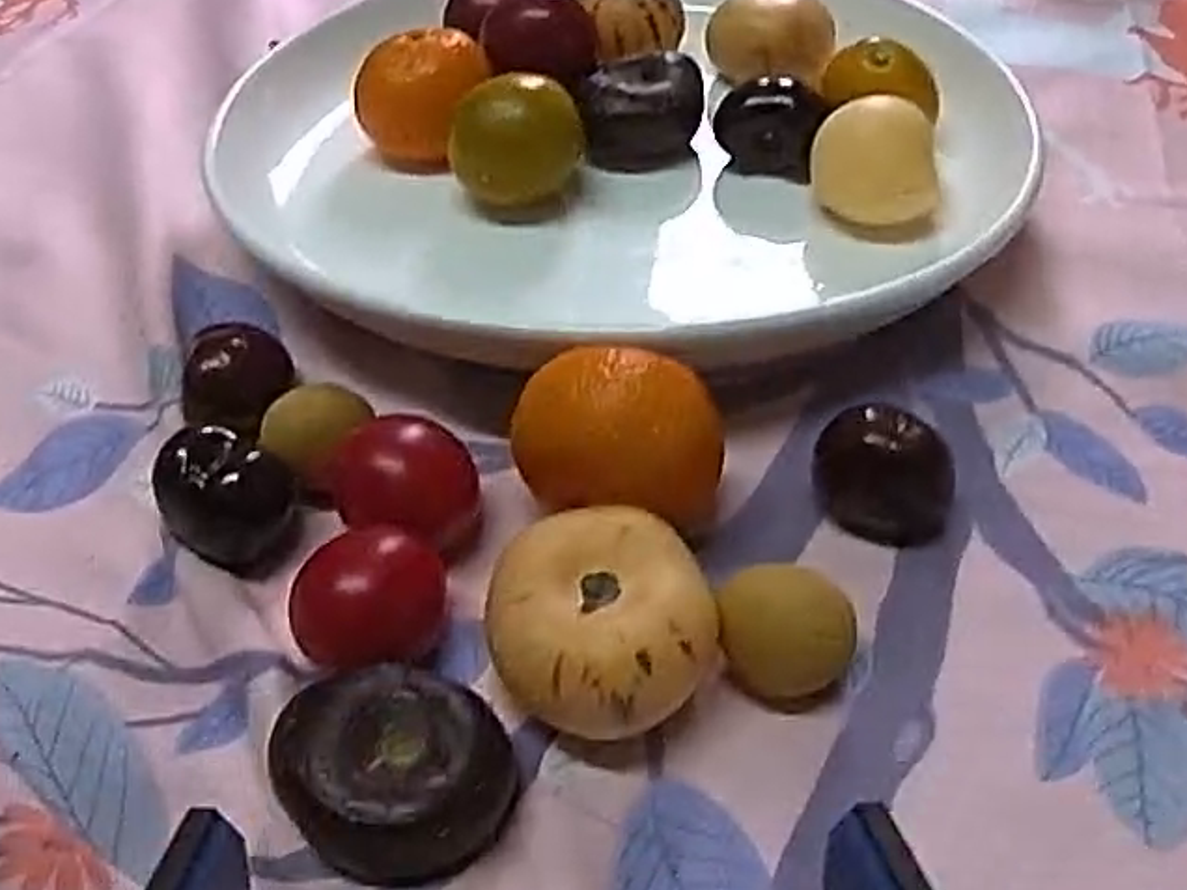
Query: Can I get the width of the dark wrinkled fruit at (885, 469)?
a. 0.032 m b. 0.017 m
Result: a
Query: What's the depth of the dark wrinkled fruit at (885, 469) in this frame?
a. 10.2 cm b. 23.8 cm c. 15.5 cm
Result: b
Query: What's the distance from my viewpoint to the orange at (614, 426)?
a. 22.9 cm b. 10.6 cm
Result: a
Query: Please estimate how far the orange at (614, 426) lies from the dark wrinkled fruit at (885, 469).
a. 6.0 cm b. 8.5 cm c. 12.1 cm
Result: a
